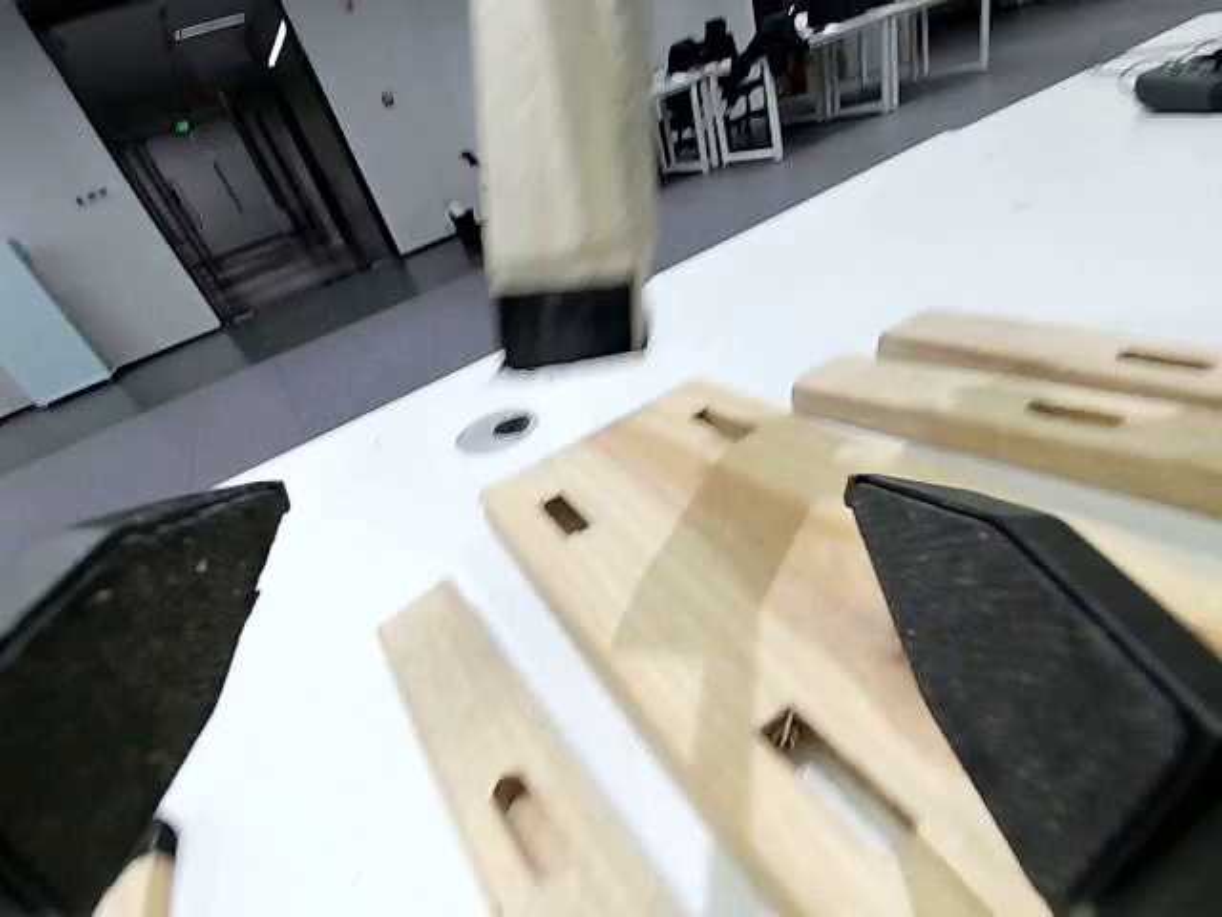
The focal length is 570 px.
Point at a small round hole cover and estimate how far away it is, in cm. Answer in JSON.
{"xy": [503, 428], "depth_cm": 39.4}
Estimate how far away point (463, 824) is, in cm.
16.7
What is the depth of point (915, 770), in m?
0.142
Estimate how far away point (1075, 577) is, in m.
0.059
